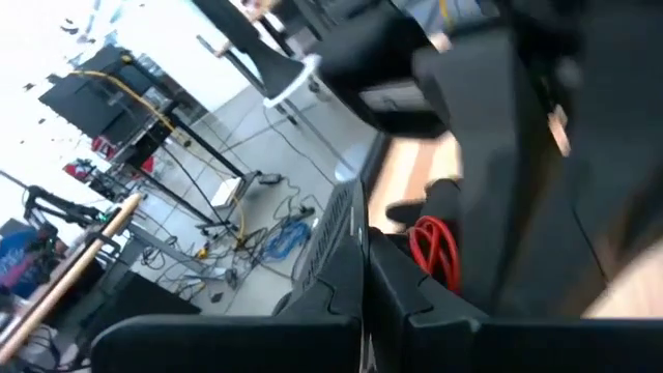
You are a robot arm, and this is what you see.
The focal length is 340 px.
Compared with the point at [370, 323], the point at [227, 204] is farther from the lens by 259.3 cm.
The vector from the point at [470, 345] to the point at [54, 127] has a length of 552.2 cm.
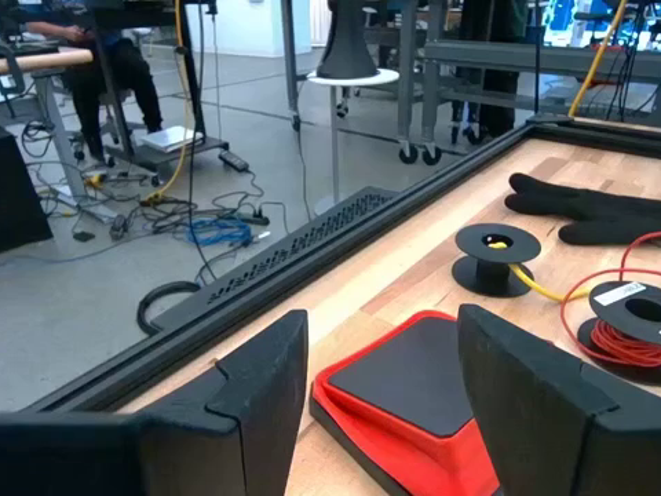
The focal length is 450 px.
Compared with the point at [544, 357], the point at [159, 130] is farther from the lens by 294.6 cm.
The vector from the point at [305, 160] to the point at [598, 91] has a length of 166.5 cm.
